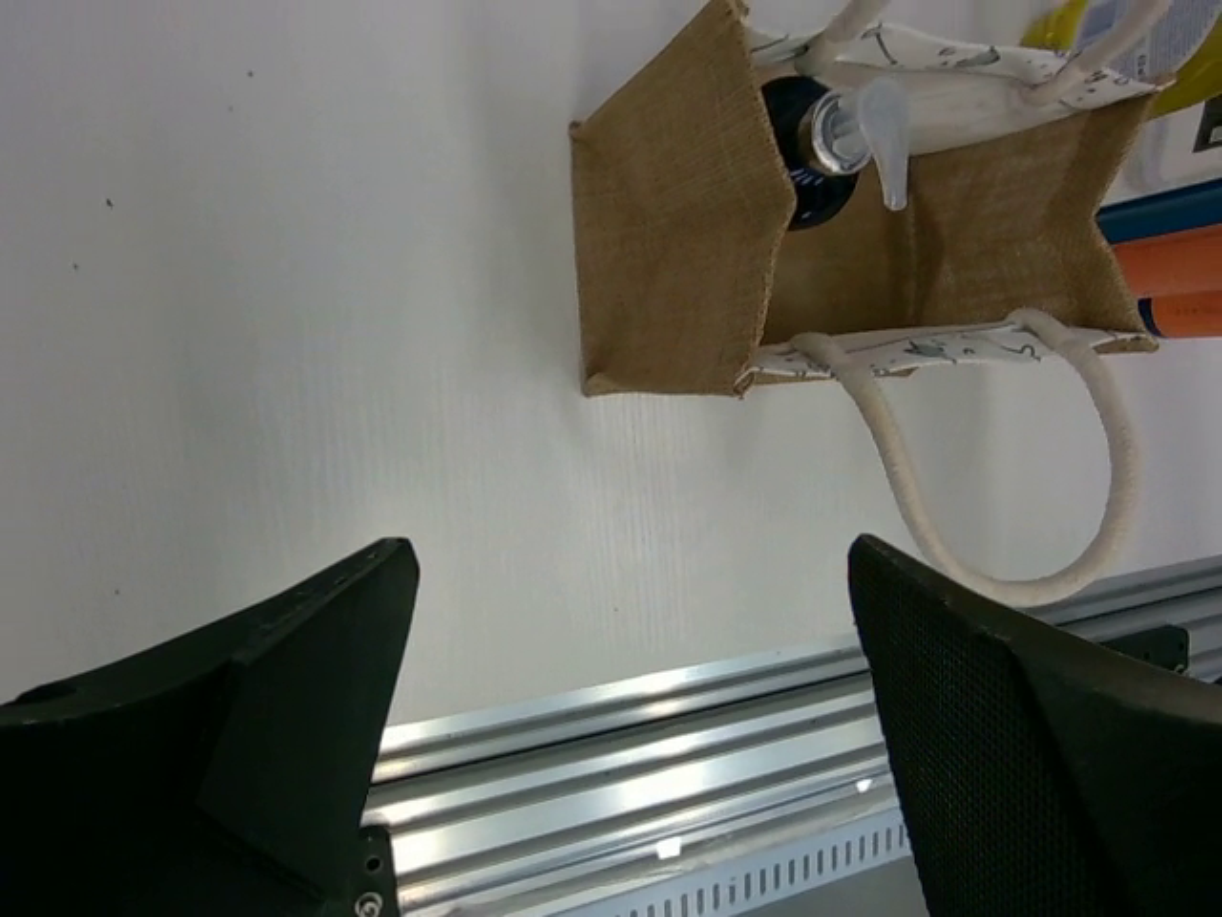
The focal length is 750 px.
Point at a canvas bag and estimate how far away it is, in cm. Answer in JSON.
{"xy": [697, 287], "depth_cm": 29.4}
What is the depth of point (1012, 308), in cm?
37.4
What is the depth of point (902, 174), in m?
0.242
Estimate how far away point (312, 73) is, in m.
0.336
